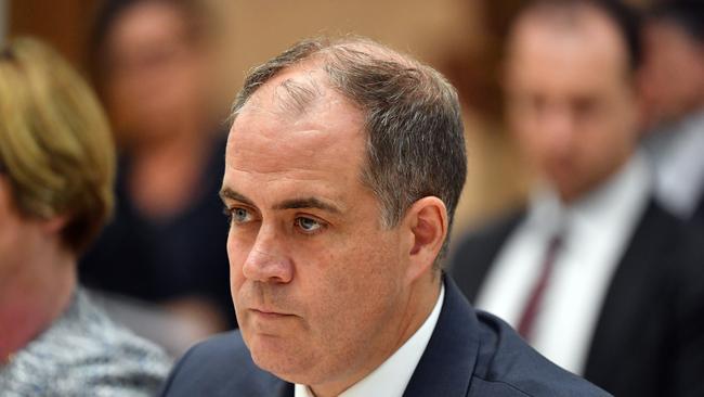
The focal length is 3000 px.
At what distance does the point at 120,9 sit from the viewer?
12.8 meters

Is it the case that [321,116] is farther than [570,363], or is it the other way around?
[570,363]

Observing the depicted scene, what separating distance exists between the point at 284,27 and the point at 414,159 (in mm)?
12022

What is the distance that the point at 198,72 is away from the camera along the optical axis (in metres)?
12.7

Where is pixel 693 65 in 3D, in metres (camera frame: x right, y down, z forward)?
(1.76, -0.68, 15.45)

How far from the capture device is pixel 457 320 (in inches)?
221

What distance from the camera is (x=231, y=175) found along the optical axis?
17.5 feet

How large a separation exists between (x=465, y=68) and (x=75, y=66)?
2810 mm

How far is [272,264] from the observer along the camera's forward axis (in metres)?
5.19

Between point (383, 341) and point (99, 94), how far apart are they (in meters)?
9.24

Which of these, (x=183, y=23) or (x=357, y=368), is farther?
(x=183, y=23)

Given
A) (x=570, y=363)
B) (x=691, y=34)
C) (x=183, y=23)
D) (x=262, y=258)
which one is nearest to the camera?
(x=262, y=258)

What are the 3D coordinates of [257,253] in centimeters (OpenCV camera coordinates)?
(-16, 10, 522)

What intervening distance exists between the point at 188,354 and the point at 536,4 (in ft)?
14.8

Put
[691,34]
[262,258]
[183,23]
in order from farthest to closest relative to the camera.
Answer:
[691,34] > [183,23] > [262,258]

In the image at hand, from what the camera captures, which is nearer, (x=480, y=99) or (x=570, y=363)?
(x=570, y=363)

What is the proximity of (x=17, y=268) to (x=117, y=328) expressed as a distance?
0.55 metres

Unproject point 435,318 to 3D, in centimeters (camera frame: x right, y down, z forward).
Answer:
(16, 23, 565)

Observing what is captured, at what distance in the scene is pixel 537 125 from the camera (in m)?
9.87

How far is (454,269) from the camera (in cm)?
1020

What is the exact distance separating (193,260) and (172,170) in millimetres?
1063

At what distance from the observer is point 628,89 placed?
1007cm

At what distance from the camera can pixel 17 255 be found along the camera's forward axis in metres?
6.95
